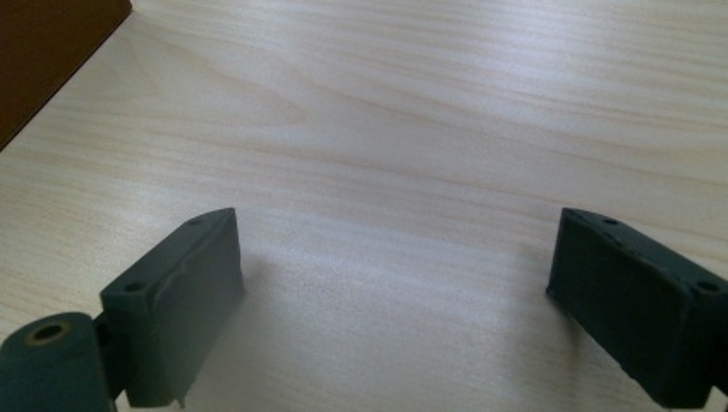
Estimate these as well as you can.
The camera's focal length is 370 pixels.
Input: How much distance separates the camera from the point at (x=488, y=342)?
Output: 3.8 inches
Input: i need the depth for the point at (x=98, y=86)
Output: 5.3 inches
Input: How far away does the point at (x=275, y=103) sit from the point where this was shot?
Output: 5.2 inches
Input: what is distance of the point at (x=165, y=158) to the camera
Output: 4.8 inches
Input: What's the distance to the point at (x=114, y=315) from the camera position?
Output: 2.3 inches
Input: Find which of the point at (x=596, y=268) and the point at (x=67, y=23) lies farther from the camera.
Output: the point at (x=67, y=23)
